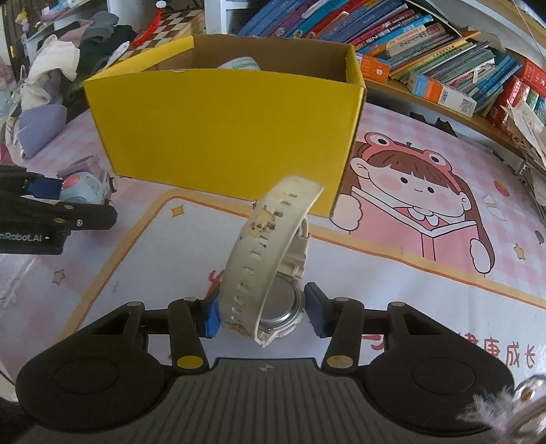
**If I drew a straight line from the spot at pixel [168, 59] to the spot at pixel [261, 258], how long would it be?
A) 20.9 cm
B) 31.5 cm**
B

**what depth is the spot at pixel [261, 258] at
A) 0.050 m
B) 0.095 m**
B

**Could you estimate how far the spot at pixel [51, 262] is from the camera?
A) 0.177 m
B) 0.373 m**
A

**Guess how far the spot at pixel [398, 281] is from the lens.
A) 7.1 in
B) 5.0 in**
A

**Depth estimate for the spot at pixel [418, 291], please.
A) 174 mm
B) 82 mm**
A

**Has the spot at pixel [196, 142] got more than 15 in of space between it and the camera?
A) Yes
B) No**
B

